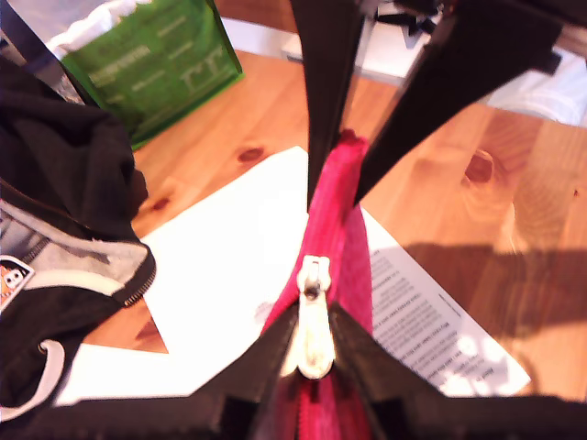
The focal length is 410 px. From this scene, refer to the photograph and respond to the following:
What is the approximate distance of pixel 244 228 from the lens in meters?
0.398

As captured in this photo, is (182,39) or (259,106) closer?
(182,39)

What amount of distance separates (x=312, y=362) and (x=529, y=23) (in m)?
0.104

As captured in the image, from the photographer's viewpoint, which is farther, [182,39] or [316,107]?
[182,39]

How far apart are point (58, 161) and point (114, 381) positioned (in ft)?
0.652

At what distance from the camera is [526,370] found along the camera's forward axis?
29.2 cm

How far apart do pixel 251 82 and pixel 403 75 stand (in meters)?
0.581

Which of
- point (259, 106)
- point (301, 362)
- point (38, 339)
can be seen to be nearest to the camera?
point (301, 362)

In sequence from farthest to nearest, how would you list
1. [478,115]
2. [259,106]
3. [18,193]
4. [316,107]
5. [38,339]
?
1. [259,106]
2. [478,115]
3. [18,193]
4. [38,339]
5. [316,107]

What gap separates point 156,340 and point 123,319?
4.1 cm

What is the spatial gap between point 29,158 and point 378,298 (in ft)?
1.104

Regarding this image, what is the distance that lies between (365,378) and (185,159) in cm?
41.9

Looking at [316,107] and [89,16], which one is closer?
[316,107]

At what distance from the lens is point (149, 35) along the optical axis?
1.381 feet

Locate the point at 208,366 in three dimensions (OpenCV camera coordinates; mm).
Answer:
(-72, 112, 330)

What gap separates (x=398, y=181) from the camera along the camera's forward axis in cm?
40.2

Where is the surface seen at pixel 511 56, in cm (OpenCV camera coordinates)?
(5.4, -4.3, 10.6)

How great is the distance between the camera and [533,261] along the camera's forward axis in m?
0.336

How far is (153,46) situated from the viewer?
0.429 metres

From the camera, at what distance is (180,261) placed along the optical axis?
389 mm

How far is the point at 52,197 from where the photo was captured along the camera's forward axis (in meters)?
0.382

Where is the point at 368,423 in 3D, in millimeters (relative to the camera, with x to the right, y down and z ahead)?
(13, 37, 78)

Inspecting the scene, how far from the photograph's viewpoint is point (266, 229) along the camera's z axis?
39.4cm
